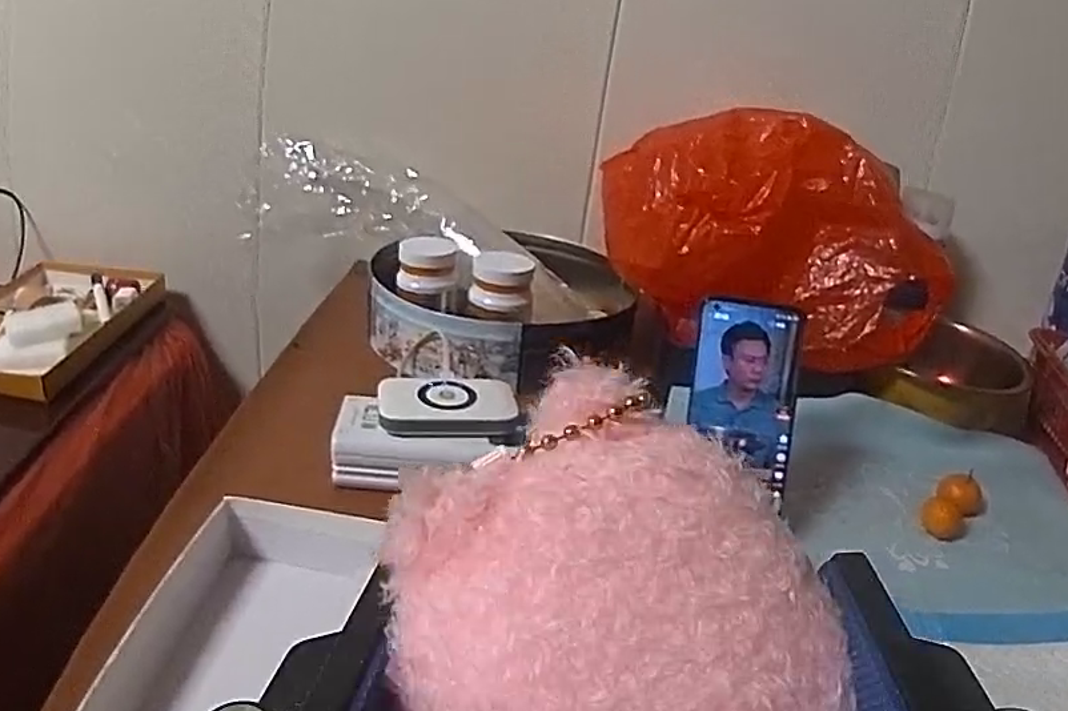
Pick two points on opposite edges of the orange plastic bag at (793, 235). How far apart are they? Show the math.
Actual size ≈ 25.3 cm
Opposite edges: (662, 320), (894, 171)
Size in the image = √((894 − 662)² + (320 − 171)²) = 276 px
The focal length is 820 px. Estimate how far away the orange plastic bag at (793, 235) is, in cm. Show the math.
Depth = focal length × actual size ÷ size in the image = 820 × 25.3 ÷ 276 = 75.2 cm
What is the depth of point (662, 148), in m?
0.78
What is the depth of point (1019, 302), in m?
0.98
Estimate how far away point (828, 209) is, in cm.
69.2
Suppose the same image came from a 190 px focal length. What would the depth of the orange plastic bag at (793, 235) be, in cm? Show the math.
Depth = focal length × actual size ÷ size in the image = 190 × 25.3 ÷ 276 = 17.4 cm
